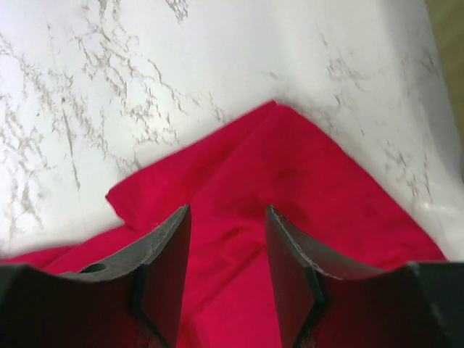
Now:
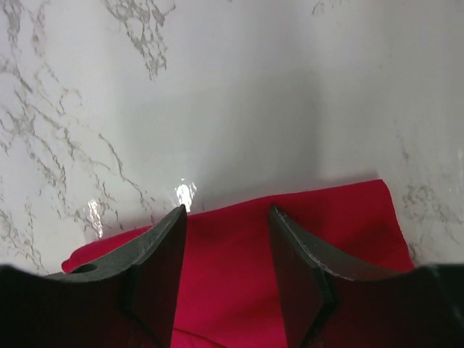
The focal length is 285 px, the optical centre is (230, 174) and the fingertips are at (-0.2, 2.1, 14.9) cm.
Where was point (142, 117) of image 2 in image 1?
[173, 45]
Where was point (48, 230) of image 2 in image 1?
[113, 125]
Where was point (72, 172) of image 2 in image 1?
[130, 84]
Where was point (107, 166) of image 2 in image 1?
[152, 77]
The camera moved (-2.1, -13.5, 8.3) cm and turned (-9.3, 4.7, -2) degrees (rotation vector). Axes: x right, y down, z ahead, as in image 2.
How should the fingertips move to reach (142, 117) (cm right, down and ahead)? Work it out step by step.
In image 1: (173, 45)
Lens distortion: small
With the camera's turn undone = (173, 45) rotated by (9.3, -4.7, 2) degrees = (147, -22)
Shift in y = -22 - 117 = -139 px
Pixels from centre = -22 - 174 = -196 px
Depth = (focal length * move down - pixels from centre * move ahead) / shift = (285 * (-13.5) - (-196) * 8.3) / (-139) = (-3847.5 - (-1626.8)) / (-139) = -2220.7 / (-139) = 16.0 cm
Right of the camera = (x - centre x) * depth / focal length = (142 - 230) * 16.0 / 285 = -4.9 cm
Down from the camera = (y - centre y) * depth / focal length = (117 - 174) * 16.0 / 285 = -3.2 cm
Offset = (right, down, depth) - fingertips = (-4.9, -3.2, 16.0) - (-0.2, 2.1, 14.9) = (-4.7, -5.3, 1.1) cm
Between the fingers? no
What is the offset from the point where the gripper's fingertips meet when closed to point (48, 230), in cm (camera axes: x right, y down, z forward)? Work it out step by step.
In image 1: (113, 125)
Lens distortion: small
With the camera's turn undone = (113, 125) rotated by (9.3, -4.7, 2) degrees = (81, 68)
Shift in y = 68 - 230 = -162 px
Pixels from centre = 68 - 174 = -106 px
Depth = (focal length * move down - pixels from centre * move ahead) / shift = (285 * (-13.5) - (-106) * 8.3) / (-162) = (-3847.5 - (-879.8)) / (-162) = -2967.7 / (-162) = 18.3 cm
Right of the camera ~ -11.9 cm
Down from the camera ~ 3.7 cm
Offset = (right, down, depth) - fingertips = (-11.9, 3.7, 18.3) - (-0.2, 2.1, 14.9) = (-11.7, 1.6, 3.4) cm
Between the fingers? no
